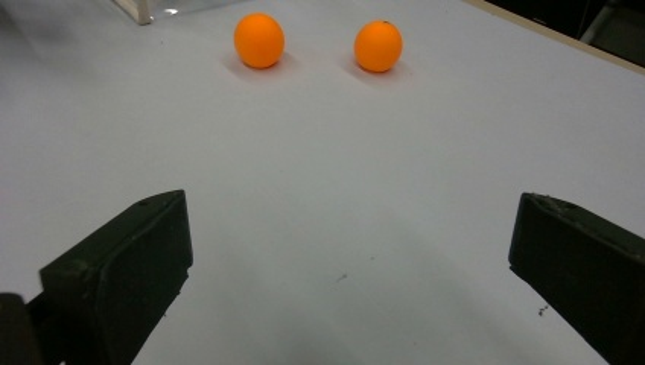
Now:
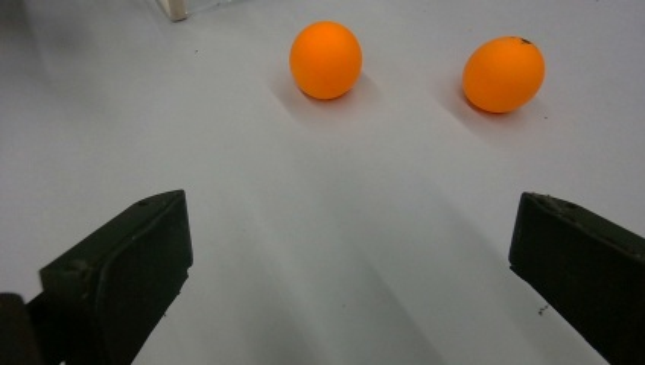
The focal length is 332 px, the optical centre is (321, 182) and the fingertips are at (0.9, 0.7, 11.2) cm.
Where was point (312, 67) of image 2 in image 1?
[251, 44]
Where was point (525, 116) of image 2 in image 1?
[398, 73]
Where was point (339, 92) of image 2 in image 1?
[272, 61]
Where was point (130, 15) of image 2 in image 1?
[105, 22]
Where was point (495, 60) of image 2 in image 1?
[370, 34]
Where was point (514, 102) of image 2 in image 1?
[389, 63]
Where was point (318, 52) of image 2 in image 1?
[254, 33]
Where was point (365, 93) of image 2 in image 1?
[290, 63]
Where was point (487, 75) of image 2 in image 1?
[369, 46]
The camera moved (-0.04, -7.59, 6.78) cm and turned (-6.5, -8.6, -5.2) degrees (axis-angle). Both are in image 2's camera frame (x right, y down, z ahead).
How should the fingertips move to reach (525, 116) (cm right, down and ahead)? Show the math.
Match in image 1: (398, 73)
Lens distortion: small
With the camera's turn undone = (398, 73) rotated by (6.5, 8.6, 5.2) degrees = (470, 33)
Parallax in y = 33 − 116 = -83 px
Pixels from centre = 33 − 182 = -149 px
Depth = (focal length × move down − pixels from centre × move ahead) ÷ parallax = (332 × (-7.59) − (-149) × 6.78) ÷ (-83) = (-2519.88 − (-1010.22)) ÷ (-83) = -1509.66 ÷ (-83) = 18.2 cm
Right of the camera = (x − centre x) × depth ÷ focal length = (525 − 321) × 18.2 ÷ 332 = 11.2 cm
Down from the camera = (y − centre y) × depth ÷ focal length = (116 − 182) × 18.2 ÷ 332 = -3.6 cm
From the fingertips = (right, down, depth) − fingertips = (11.2, -3.6, 18.2) − (0.9, 0.7, 11.2) = (10.3, -4.3, 7.0) cm
Is that point where the fingertips would close? no
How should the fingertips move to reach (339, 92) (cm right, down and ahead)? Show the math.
Match in image 1: (272, 61)
Lens distortion: small
With the camera's turn undone = (272, 61) rotated by (6.5, 8.6, 5.2) degrees = (334, 16)
Parallax in y = 16 − 92 = -76 px
Pixels from centre = 16 − 182 = -166 px
Depth = (focal length × move down − pixels from centre × move ahead) ÷ parallax = (332 × (-7.59) − (-166) × 6.78) ÷ (-76) = (-2519.88 − (-1125.48)) ÷ (-76) = -1394.4 ÷ (-76) = 18.3 cm
Right of the camera = (x − centre x) × depth ÷ focal length = (339 − 321) × 18.3 ÷ 332 = 1.0 cm
Down from the camera = (y − centre y) × depth ÷ focal length = (92 − 182) × 18.3 ÷ 332 = -5.0 cm
From the fingertips = (right, down, depth) − fingertips = (1.0, -5.0, 18.3) − (0.9, 0.7, 11.2) = (0.1, -5.7, 7.1) cm
Is that point where the fingertips would close? no
